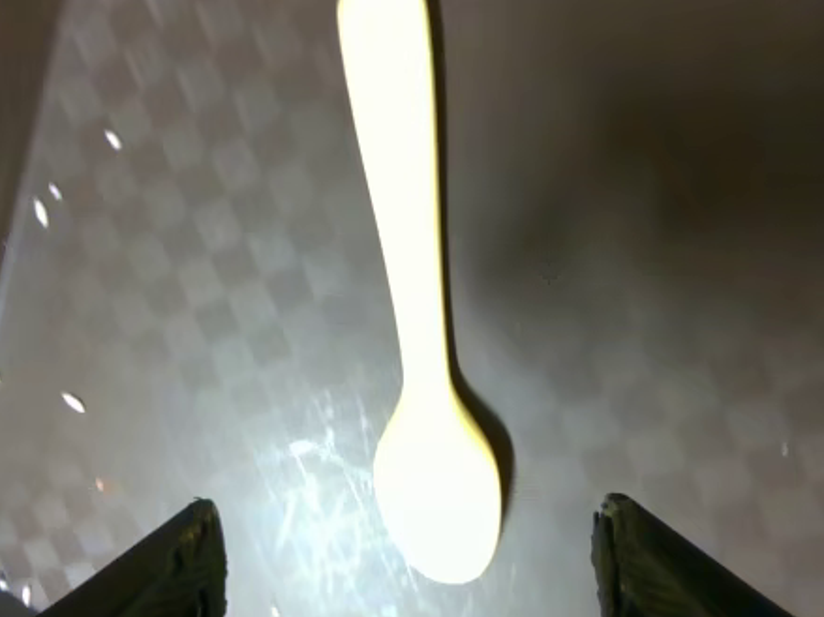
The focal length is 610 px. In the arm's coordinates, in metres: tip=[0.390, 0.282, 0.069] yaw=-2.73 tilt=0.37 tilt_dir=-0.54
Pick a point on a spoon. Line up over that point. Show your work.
Spoon: pixel (434, 460)
Going straight down, the gripper lands at: (457, 423)
Offset right in the image ≈ -0.006 m
Offset up in the image ≈ -0.011 m
Image right, in the arm's axes = (cos(yaw), sin(yaw)) = (cos(-2.73), sin(-2.73)) = (-0.916, -0.400)
Image up, in the arm's axes = (-sin(yaw), cos(yaw)) = (0.400, -0.916)
Move = offset right × image right + offset up × image up = -0.006 × (-0.916, -0.400) + (-0.011) × (0.400, -0.916) = (0.001, 0.012) m
Goal = tip + move = (0.390, 0.282) + (0.001, 0.012) = (0.391, 0.294) m
Length of the move = √(0.001² + 0.012²) = 0.012 m
Lined up already (within 0.02 m)? 0.012 < 0.02, so yes
